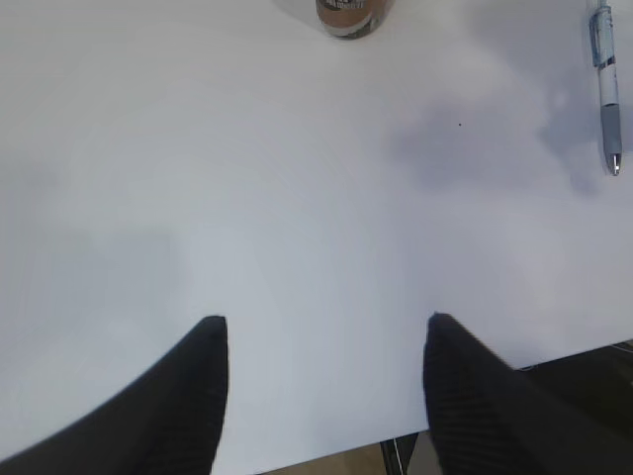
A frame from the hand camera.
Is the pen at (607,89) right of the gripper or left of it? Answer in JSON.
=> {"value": "right"}
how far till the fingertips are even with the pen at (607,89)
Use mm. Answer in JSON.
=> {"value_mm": 295}
